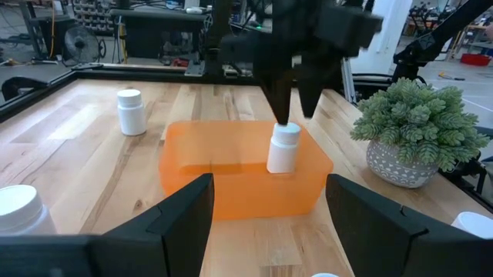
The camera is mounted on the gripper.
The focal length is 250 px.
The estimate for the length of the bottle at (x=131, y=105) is 8cm.
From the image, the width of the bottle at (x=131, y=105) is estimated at 4cm.
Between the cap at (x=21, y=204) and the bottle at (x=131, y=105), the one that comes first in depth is the cap.
